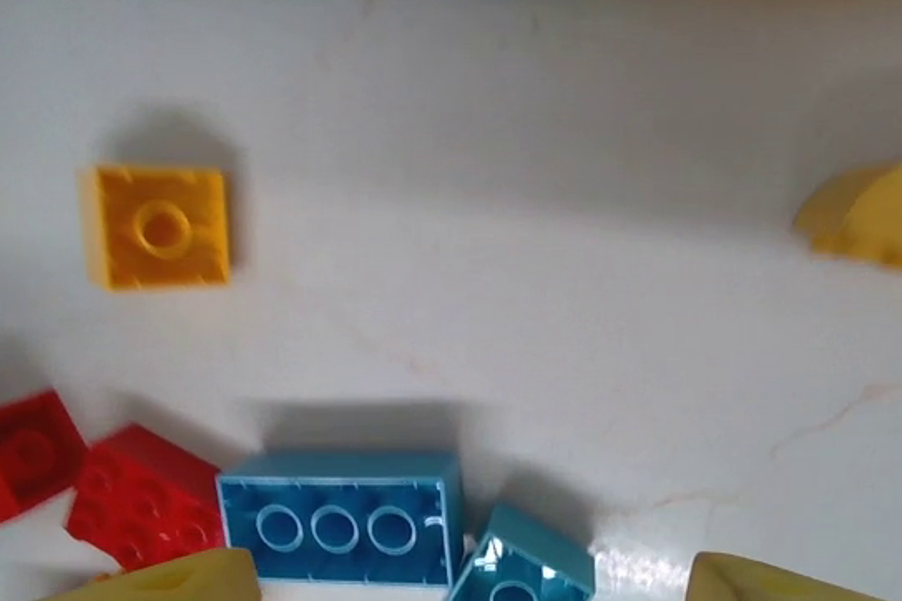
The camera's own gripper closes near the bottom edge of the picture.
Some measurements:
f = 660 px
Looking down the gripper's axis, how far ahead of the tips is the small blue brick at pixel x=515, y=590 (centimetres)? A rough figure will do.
Looks like 6 cm.
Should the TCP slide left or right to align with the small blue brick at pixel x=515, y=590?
That's right.
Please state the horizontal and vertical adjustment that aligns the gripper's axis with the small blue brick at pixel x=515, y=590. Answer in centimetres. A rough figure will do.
It's 1 cm to the right and 7 cm down.
